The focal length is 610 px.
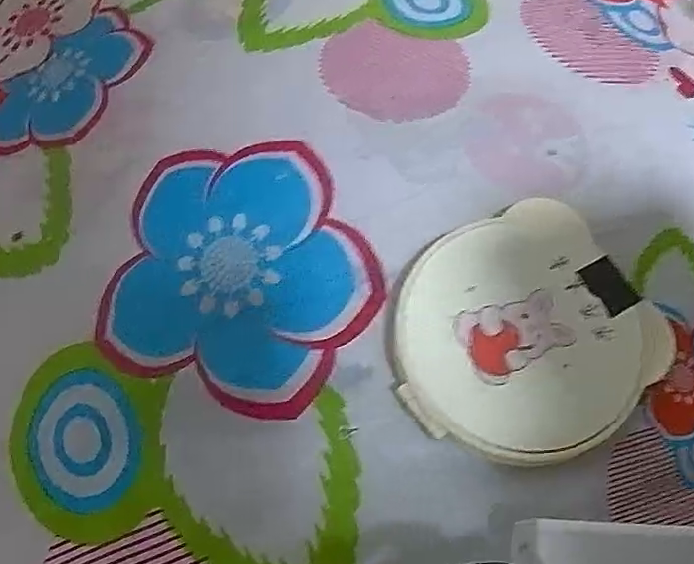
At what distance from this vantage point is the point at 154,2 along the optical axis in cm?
24.1

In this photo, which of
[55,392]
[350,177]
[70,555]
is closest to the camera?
[70,555]

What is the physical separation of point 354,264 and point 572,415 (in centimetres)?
7.6

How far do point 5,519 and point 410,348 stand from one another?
5.09 inches

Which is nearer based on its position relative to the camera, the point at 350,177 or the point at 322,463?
the point at 322,463

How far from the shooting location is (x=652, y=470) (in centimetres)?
15.4

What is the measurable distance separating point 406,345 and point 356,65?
11.3 centimetres

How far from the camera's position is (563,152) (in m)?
0.20

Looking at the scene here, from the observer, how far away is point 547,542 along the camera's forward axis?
4.88 inches

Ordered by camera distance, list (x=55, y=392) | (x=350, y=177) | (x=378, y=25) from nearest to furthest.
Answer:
(x=55, y=392)
(x=350, y=177)
(x=378, y=25)

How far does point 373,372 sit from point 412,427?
0.062ft

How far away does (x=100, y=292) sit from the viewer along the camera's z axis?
18.0 centimetres

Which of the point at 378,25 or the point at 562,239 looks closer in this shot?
the point at 562,239

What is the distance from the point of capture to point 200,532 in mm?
150

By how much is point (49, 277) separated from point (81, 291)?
0.01 meters

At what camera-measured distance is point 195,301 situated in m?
0.18

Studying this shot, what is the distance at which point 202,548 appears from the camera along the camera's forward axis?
148 mm

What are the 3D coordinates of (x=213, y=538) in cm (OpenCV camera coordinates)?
(-3.7, 6.5, 14.9)

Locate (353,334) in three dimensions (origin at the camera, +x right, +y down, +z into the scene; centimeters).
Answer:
(0.2, 1.5, 17.3)

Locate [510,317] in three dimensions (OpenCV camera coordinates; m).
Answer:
(0.045, 0.009, 0.166)

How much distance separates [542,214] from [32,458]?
16.9 cm

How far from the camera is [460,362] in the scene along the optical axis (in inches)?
6.32
